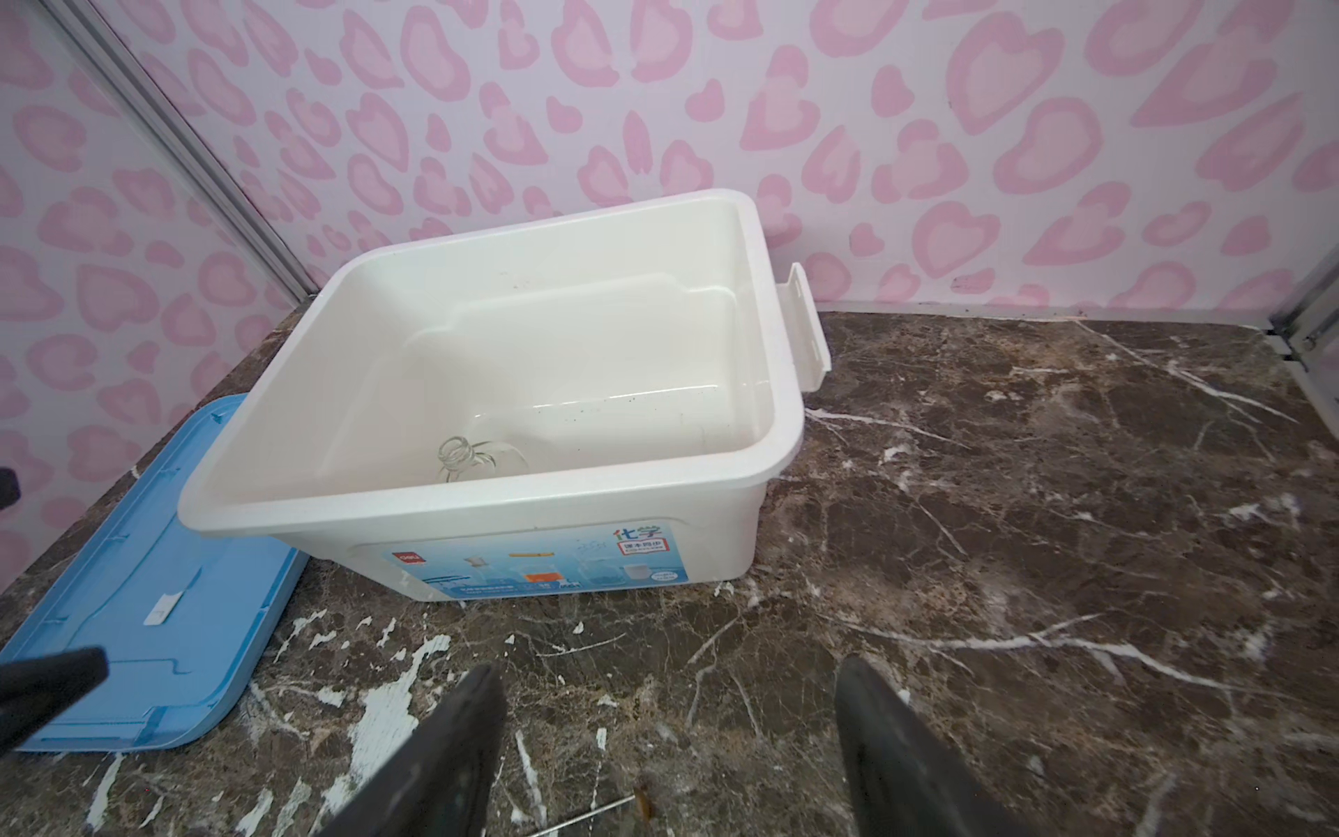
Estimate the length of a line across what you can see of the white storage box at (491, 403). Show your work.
True size ≈ 34.6 cm
Opposite edges: (226, 426), (822, 376)
Apparent size = √((822 − 226)² + (426 − 376)²) = 598 px
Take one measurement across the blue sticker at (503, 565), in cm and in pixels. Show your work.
True size ≈ 18.0 cm
Opposite edges: (410, 574), (678, 551)
Apparent size = √((678 − 410)² + (574 − 551)²) = 269 px
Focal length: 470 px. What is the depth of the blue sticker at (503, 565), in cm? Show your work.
Depth = focal length × true size ÷ apparent size = 470 × 18.0 ÷ 269 = 31.4 cm
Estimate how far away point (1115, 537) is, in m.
0.320
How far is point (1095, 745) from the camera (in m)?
0.258
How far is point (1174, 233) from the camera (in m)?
0.404
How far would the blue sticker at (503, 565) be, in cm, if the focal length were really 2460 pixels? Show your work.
Depth = focal length × true size ÷ apparent size = 2460 × 18.0 ÷ 269 = 164.6 cm
